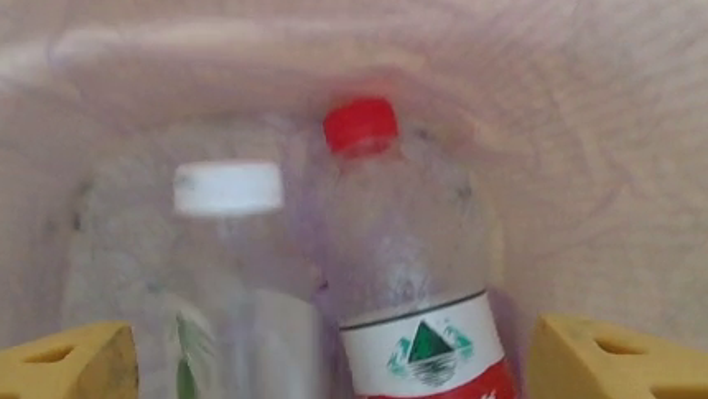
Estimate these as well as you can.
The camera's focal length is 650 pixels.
Input: Tool tip moves 4 cm along its heading. Still short of the bin located at (656, 93) afterwards?
A: No B: Yes
Output: B
Input: Sideways move to line up with the bin located at (656, 93), please.
A: 8.6 cm to the right B: 8.6 cm to the left
Output: A
